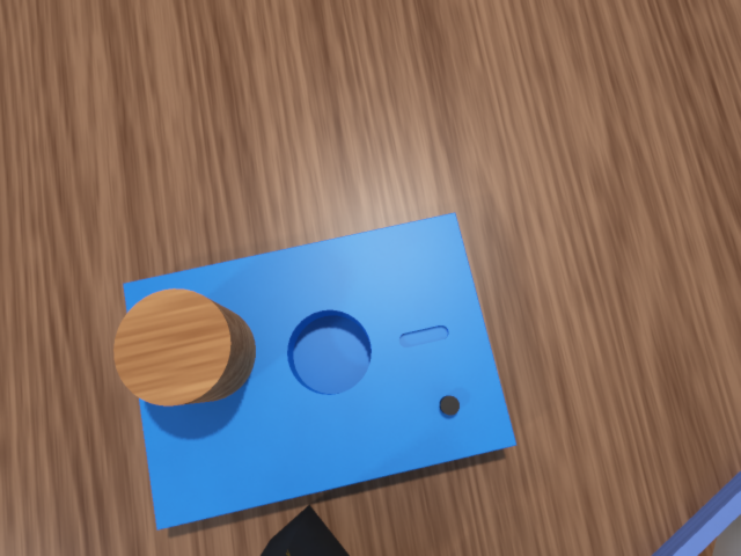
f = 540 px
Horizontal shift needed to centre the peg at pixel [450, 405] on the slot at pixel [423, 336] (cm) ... 4 cm
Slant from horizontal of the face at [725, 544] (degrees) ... 90 deg
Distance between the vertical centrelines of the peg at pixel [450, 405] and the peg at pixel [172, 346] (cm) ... 14 cm
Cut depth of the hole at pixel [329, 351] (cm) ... 3 cm
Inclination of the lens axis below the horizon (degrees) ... 79 deg
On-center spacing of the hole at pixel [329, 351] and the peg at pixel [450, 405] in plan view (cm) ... 7 cm
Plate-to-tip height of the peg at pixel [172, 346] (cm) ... 6 cm
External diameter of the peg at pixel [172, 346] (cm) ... 5 cm
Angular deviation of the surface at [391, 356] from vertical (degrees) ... 90 deg
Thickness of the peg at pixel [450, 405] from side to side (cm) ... 1 cm
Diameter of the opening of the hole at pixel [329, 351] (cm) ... 5 cm
